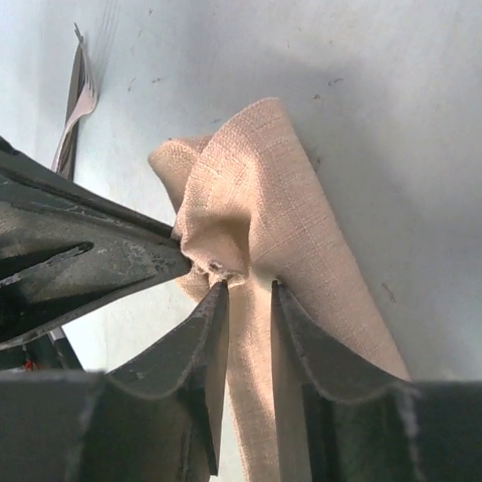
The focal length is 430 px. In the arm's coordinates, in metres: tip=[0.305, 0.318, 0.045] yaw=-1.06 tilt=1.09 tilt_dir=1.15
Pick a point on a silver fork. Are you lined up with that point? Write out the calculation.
Silver fork: pixel (85, 104)
Spot straight below the gripper: (254, 289)
Error right in the picture ≈ -0.207 m
Error up in the picture ≈ 0.098 m
Picture right, in the arm's axes = (cos(yaw), sin(yaw)) = (cos(-1.06), sin(-1.06)) = (0.489, -0.872)
Picture up, in the arm's axes = (-sin(yaw), cos(yaw)) = (0.872, 0.489)
Move = error right × picture right + error up × picture up = -0.207 × (0.489, -0.872) + 0.098 × (0.872, 0.489) = (-0.016, 0.228) m
Goal = tip + move = (0.305, 0.318) + (-0.016, 0.228) = (0.289, 0.546) m
Length of the move = √((-0.016)² + 0.228²) = 0.229 m
Lined up (within 0.02 m)? 0.229 ≥ 0.02, so no
